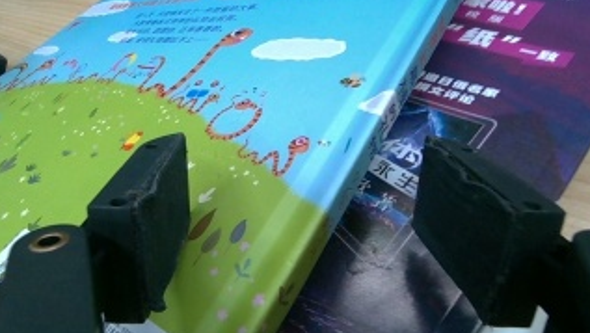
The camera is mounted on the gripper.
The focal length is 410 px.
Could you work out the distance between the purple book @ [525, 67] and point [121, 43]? 0.193 m
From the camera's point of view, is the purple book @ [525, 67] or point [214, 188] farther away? the purple book @ [525, 67]
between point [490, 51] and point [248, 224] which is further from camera point [490, 51]
